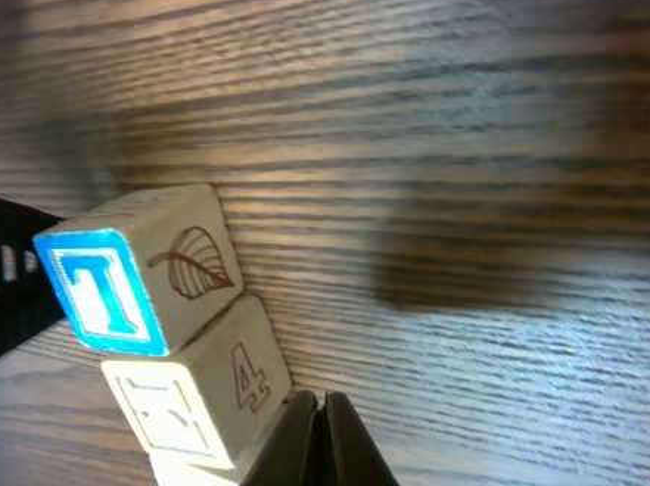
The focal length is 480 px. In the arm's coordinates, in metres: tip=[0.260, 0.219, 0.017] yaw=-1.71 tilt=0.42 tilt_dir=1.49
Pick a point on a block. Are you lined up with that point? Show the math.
Block: at (137, 258)
Spot straight below the gripper: (364, 340)
Gap right in the image ~ -0.039 m
Gap up in the image ~ 0.028 m
Image right, in the arm's axes = (cos(yaw), sin(yaw)) = (cos(-1.71), sin(-1.71)) = (-0.139, -0.990)
Image up, in the arm's axes = (-sin(yaw), cos(yaw)) = (0.990, -0.139)
Move = gap right * image right + gap up * image up = -0.039 * (-0.139, -0.990) + 0.028 * (0.990, -0.139) = (0.033, 0.035) m
New position = tip + move = (0.260, 0.219) + (0.033, 0.035) = (0.293, 0.254) m
Length of the move = sqrt(0.033**2 + 0.035**2) = 0.048 m
Lined up (within 0.02 m)? 0.048 >= 0.02, so no
